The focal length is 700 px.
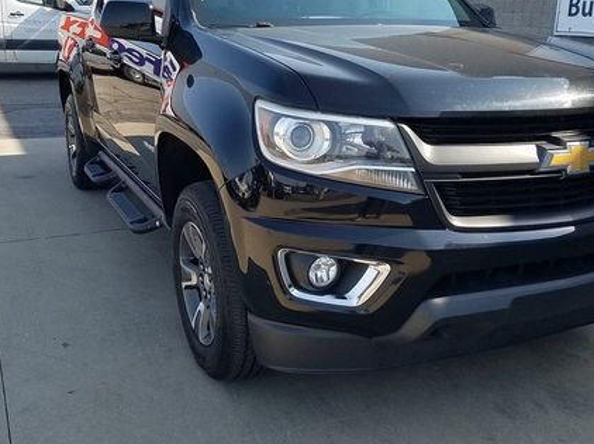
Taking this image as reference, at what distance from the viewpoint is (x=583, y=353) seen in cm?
322

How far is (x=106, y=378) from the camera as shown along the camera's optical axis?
118 inches

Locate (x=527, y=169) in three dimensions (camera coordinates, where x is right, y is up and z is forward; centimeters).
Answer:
(76, 17, 229)

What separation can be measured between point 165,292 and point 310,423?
144 cm

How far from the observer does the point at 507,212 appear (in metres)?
2.33

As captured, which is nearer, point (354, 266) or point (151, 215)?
point (354, 266)

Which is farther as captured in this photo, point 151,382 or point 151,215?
point 151,215

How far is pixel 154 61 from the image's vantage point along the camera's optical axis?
340cm

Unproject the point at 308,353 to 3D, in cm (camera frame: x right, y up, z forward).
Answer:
(4, -43, 233)

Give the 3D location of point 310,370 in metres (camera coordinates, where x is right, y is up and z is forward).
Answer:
(0.05, -0.50, 2.38)

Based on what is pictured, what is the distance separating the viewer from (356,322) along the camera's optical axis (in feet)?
7.43

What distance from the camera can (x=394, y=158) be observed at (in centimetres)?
219

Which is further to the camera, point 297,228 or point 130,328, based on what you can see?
point 130,328

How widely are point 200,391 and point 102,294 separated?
1.19 meters

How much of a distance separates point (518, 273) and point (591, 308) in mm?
374

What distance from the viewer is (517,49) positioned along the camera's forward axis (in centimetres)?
281

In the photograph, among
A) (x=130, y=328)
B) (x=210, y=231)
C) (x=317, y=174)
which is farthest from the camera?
(x=130, y=328)

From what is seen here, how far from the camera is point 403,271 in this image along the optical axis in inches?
86.4

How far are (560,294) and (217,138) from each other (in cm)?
132

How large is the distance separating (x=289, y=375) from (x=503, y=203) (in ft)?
4.00

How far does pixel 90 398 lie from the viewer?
9.36 feet

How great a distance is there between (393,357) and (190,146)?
1143 millimetres

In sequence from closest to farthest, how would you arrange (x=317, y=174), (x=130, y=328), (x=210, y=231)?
1. (x=317, y=174)
2. (x=210, y=231)
3. (x=130, y=328)
